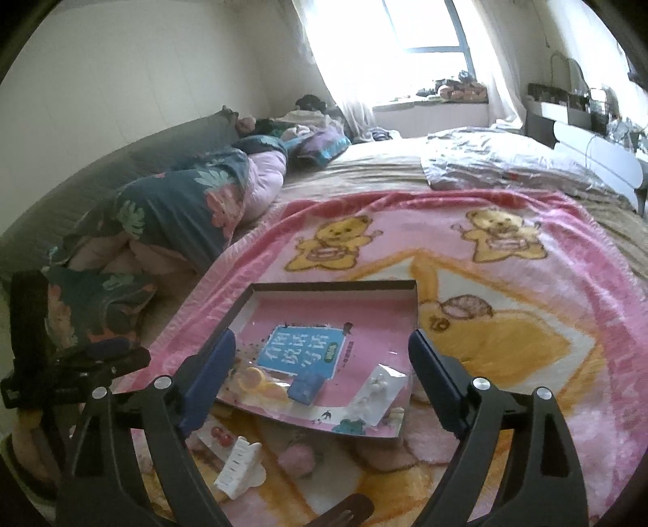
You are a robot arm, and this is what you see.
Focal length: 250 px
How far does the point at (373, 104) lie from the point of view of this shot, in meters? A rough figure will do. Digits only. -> 2.29
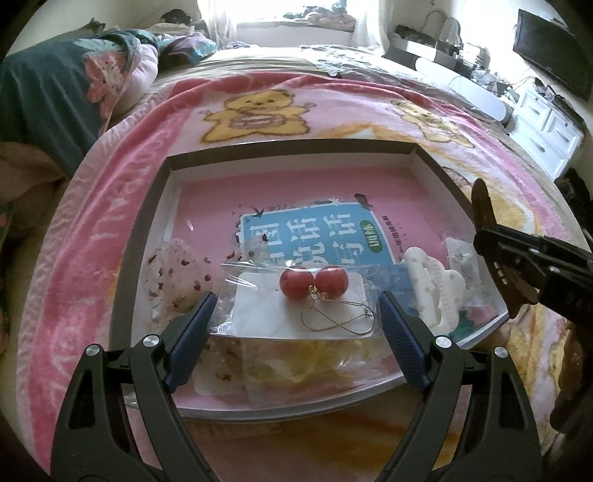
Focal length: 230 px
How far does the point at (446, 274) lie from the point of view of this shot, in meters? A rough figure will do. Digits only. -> 0.14
